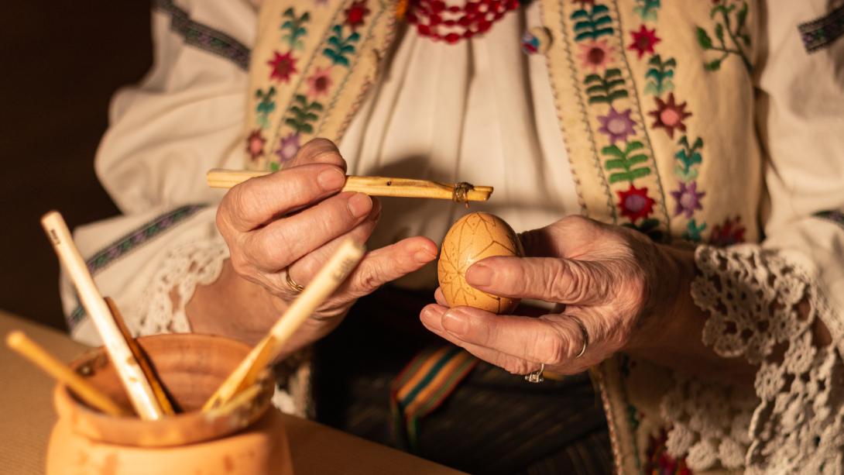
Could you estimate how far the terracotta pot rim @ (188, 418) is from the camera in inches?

Around 20.6 inches.

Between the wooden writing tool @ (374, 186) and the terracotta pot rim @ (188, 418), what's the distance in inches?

Around 8.8 inches.

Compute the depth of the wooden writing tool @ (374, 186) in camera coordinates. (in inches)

Around 27.8 inches.

